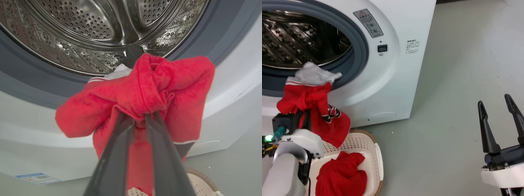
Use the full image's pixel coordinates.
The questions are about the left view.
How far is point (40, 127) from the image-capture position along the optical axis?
25.3cm

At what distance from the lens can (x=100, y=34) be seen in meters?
0.539

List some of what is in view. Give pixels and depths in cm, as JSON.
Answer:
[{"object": "steel drum", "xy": [97, 23], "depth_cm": 50.6}]

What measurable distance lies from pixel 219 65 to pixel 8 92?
0.290m

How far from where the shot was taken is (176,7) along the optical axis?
458 millimetres

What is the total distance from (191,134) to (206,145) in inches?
12.93

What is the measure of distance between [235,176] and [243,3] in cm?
49.0

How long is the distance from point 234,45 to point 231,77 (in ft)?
0.202

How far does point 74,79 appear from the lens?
25.8 cm

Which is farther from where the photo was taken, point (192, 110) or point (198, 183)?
point (198, 183)

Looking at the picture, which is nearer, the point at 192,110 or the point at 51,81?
the point at 192,110

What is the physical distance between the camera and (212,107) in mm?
250

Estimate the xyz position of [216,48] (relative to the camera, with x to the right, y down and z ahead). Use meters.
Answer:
(0.108, -0.064, 0.170)

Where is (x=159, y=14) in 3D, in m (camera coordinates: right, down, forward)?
(0.103, -0.304, 0.496)

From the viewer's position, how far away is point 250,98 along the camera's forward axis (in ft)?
0.756

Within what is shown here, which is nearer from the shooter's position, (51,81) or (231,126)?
(51,81)

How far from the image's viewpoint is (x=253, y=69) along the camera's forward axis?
0.651ft

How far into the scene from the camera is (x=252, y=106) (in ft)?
0.829
